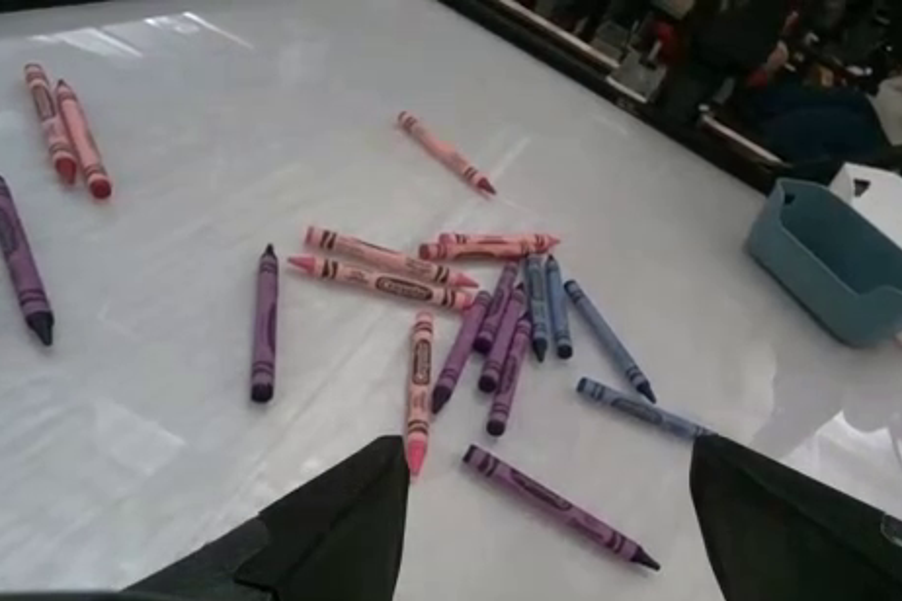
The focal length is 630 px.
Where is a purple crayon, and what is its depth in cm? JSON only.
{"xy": [522, 486], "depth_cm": 23.9}
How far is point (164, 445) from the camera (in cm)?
19.2
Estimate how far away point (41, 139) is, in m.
0.261
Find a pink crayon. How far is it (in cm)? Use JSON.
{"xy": [440, 149], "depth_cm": 40.6}
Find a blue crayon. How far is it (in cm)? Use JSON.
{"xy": [617, 352], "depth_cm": 33.1}
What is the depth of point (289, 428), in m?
0.216
